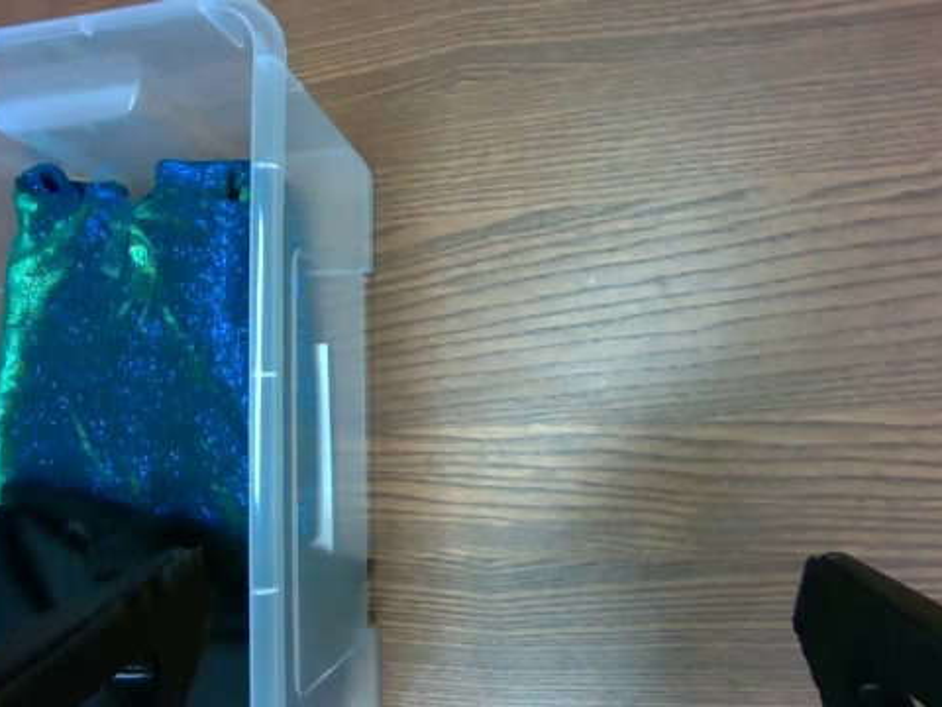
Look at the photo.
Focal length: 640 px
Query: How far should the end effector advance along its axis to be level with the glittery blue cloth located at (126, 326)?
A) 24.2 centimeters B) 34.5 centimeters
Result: A)
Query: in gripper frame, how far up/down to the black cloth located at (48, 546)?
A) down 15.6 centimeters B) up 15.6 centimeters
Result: A)
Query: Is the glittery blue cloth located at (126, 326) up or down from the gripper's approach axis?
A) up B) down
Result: B)
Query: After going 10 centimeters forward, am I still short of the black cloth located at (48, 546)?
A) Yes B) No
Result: A)
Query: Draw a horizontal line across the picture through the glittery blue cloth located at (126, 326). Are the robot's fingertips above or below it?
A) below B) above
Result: A)
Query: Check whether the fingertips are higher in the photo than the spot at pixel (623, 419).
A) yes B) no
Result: B)
